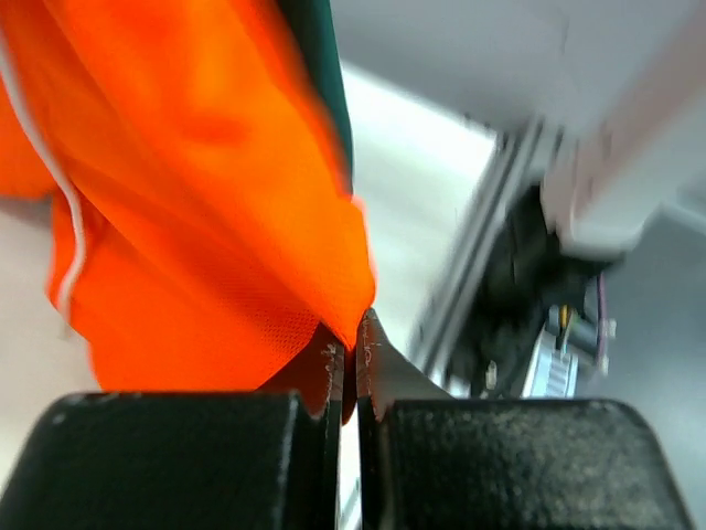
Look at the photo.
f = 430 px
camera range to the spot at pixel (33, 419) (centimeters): 30.6
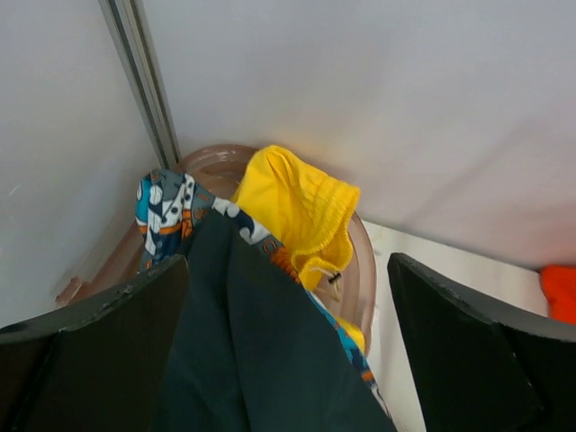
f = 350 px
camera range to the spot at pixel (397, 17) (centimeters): 30.9
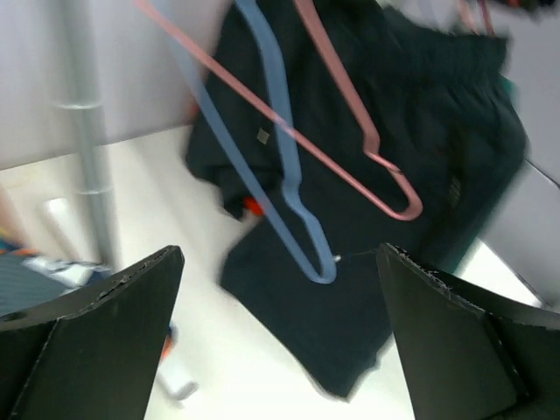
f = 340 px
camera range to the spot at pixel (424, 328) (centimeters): 10.1
